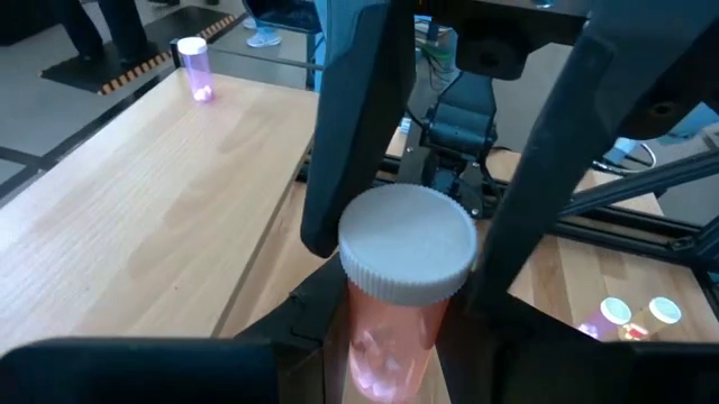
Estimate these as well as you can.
Does the camera see the pink medicine bottle @ (387, 336) from a shorter distance than the spot at (163, 46)?
yes
How far away does the spot at (515, 48) sit from the point where this was shot?
about 13.4 centimeters
what's the gap in depth from the spot at (237, 99) to the spot at (482, 207)
about 9.5 centimeters
Is the spot at (182, 283) less than 50 centimeters from the camera?
yes
What distance separates the spot at (274, 254) from the camera?
about 45.1 centimeters
